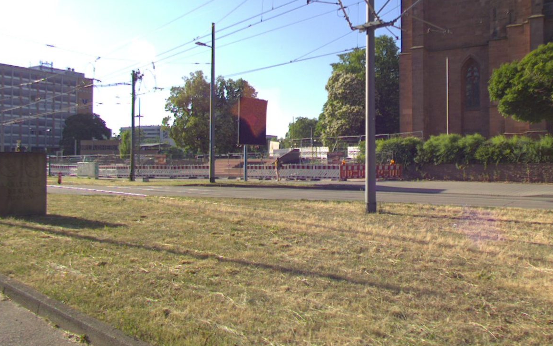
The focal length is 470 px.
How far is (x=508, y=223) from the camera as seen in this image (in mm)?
11002

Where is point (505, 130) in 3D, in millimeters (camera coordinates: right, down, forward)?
(19552, -3479, 39198)

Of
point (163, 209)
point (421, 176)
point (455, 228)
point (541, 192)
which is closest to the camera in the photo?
point (455, 228)

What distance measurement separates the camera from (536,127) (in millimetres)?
33128

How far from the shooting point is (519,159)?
26999 millimetres

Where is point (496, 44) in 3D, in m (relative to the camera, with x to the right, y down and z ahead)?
(19.09, -10.85, 39.43)

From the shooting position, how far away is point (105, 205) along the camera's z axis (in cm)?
1818

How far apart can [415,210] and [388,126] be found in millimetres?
48583

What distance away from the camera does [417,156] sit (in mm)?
31667

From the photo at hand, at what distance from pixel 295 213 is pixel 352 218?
2.24 metres

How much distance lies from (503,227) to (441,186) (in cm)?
1763

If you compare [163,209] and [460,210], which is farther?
[163,209]

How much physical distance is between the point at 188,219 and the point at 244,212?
2.28 m

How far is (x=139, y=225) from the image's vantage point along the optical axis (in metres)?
11.7

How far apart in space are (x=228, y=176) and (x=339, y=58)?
112 ft

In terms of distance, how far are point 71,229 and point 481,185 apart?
74.8 ft

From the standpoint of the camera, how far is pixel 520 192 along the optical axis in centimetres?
2281

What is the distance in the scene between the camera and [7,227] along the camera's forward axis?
10851 millimetres

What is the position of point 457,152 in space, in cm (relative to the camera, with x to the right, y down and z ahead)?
(1153, -128, 2952)

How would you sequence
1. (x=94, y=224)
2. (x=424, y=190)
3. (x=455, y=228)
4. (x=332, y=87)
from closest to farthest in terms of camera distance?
1. (x=455, y=228)
2. (x=94, y=224)
3. (x=424, y=190)
4. (x=332, y=87)

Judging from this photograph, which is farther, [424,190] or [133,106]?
[133,106]

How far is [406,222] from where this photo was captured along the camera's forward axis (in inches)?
450

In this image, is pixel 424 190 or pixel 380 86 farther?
pixel 380 86
